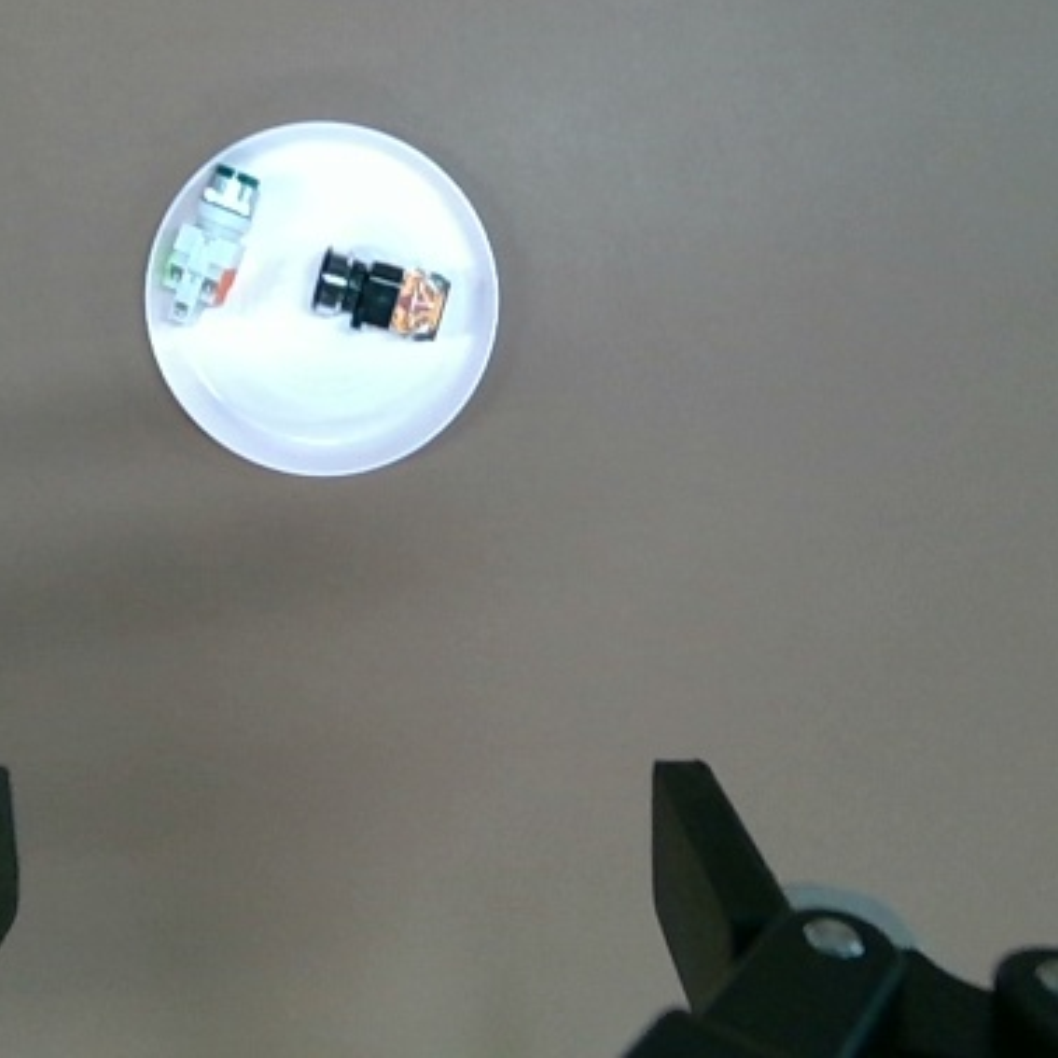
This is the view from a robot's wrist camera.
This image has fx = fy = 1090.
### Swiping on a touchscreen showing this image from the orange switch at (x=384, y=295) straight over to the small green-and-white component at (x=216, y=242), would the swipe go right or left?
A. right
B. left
B

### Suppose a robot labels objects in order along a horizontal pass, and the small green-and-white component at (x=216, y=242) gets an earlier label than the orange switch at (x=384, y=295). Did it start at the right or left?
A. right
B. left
B

